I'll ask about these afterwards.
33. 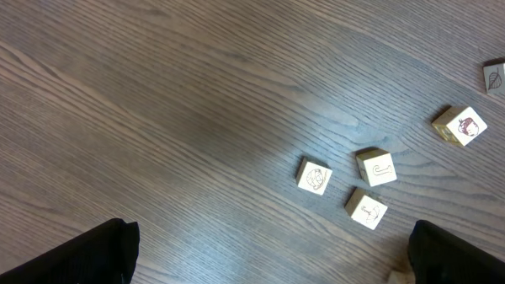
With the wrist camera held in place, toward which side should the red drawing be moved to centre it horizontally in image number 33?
left
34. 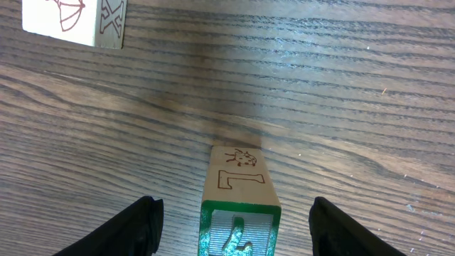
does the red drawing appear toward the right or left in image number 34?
left
